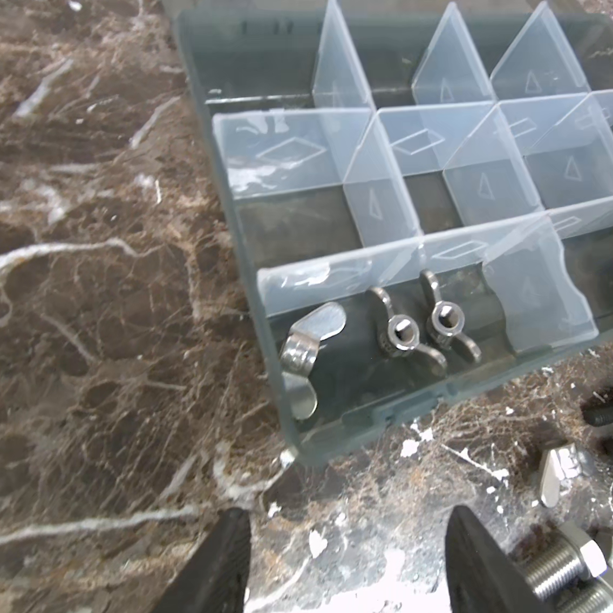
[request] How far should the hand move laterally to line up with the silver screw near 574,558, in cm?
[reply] 11.5 cm to the right
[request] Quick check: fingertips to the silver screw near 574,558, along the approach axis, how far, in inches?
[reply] around 2.0 in
